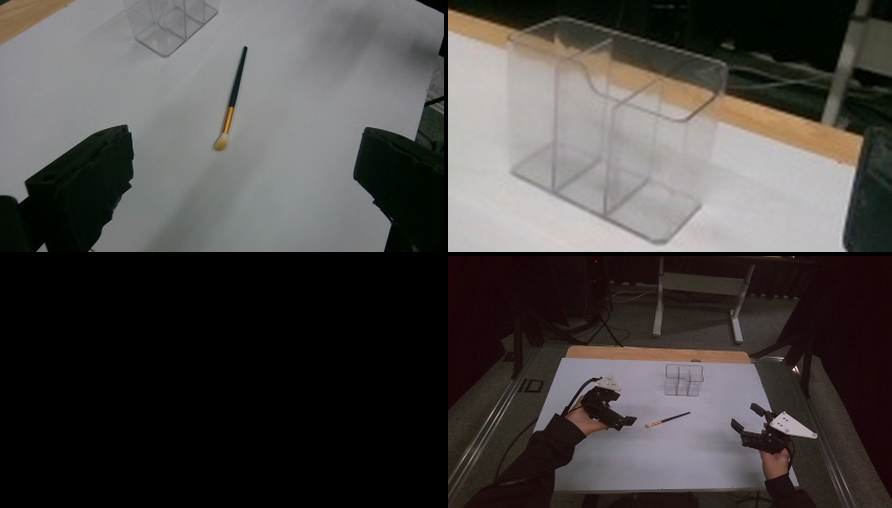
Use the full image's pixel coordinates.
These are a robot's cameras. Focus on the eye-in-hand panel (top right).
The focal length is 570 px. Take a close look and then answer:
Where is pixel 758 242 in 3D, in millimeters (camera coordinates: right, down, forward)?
(53, 72, 363)

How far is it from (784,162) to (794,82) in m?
1.76

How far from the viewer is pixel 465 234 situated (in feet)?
1.07

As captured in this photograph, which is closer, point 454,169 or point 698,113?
point 698,113

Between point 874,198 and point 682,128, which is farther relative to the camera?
point 682,128

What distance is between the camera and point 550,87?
33.9 centimetres

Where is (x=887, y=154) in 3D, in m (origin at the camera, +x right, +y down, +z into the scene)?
(0.032, 0.004, 0.092)

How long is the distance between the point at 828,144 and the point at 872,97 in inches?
67.84

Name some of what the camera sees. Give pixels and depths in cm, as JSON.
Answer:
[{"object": "organiser", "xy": [612, 123], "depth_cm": 32.5}]

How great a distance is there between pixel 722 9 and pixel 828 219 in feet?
6.75

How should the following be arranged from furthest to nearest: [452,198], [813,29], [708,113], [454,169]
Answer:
[813,29]
[454,169]
[452,198]
[708,113]

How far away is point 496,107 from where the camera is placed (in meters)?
0.47

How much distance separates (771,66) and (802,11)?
0.768 feet

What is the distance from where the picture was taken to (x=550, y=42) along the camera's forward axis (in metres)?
0.38

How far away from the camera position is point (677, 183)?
1.072ft

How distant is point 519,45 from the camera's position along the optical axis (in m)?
0.34

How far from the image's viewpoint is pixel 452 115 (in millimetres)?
450

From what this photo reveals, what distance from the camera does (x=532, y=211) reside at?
14.06 inches
